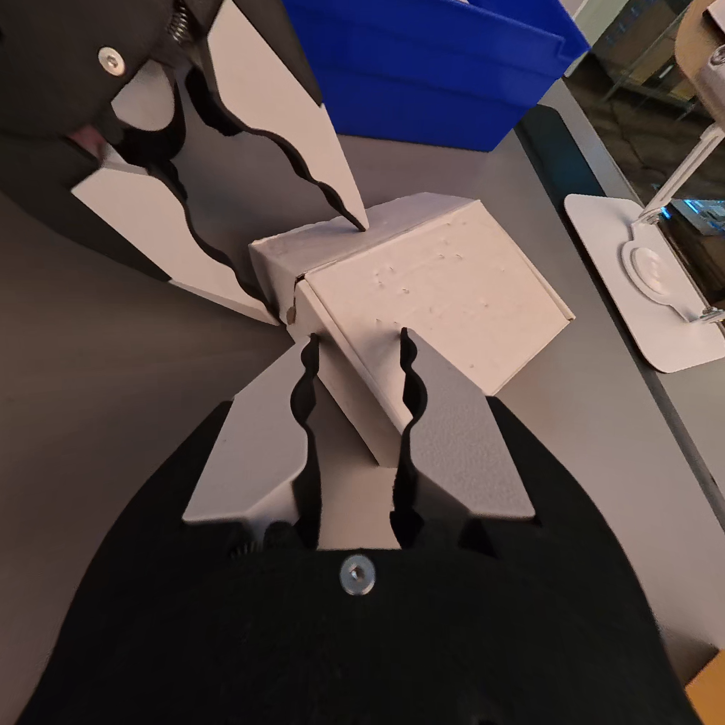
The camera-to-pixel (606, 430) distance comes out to 0.254 meters.
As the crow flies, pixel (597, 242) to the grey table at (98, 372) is 0.464 meters.
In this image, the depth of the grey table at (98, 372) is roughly 0.154 meters.
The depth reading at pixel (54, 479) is 0.135 meters.
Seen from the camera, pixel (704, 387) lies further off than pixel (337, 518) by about 0.155 meters.
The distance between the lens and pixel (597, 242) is 0.344 meters.
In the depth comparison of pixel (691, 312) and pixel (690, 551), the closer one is pixel (690, 551).
